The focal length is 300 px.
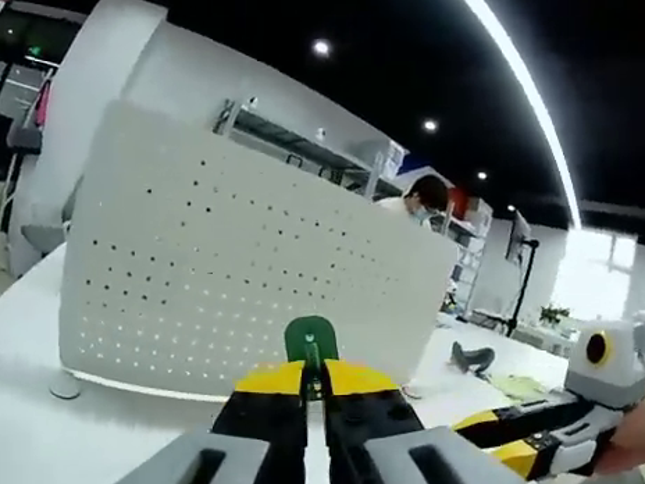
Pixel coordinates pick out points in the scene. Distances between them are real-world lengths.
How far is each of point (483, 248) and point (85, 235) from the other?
5422 millimetres

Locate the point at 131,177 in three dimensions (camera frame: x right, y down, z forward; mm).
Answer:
(-222, -72, 283)

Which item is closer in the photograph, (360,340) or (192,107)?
(360,340)

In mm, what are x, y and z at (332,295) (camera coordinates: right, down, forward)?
(17, 86, 469)

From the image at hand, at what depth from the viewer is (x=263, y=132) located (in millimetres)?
2557

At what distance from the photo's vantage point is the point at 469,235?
467.1 centimetres

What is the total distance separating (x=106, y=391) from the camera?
285 millimetres

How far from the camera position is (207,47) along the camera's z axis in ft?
7.494

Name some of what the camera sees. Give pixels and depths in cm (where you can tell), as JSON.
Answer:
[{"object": "green hook", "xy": [312, 338], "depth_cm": 14.0}, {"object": "white table", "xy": [10, 454]}, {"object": "white perforated mounting plate", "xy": [232, 266], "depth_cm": 37.3}]

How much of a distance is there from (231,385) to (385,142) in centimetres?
308.0

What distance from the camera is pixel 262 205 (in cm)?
37.8

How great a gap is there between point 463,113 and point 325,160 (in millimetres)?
1813

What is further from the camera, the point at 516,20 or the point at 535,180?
the point at 535,180

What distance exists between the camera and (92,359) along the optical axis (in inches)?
11.21

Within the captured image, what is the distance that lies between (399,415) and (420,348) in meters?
0.655

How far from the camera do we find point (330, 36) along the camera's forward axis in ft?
7.779

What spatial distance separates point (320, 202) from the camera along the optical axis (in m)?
0.424

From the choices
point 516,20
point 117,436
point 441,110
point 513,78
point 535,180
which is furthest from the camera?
point 535,180
